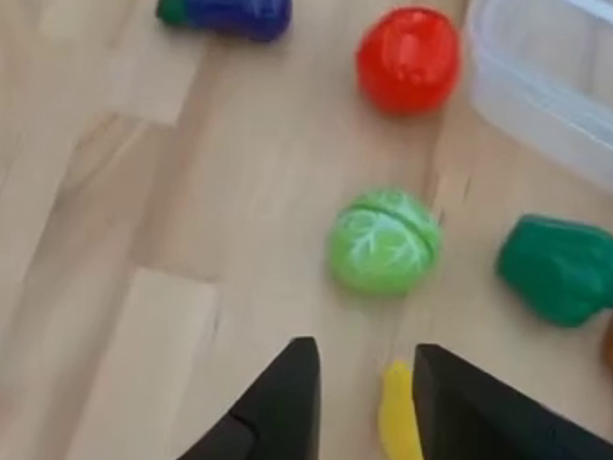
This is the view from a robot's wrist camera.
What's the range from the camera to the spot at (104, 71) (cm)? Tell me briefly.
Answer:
The camera is 33.0 cm from the spot at (104, 71).
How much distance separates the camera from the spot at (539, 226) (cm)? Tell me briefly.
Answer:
About 28.4 cm from the camera.
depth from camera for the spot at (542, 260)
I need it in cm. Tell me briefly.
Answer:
It's about 27.3 cm away.
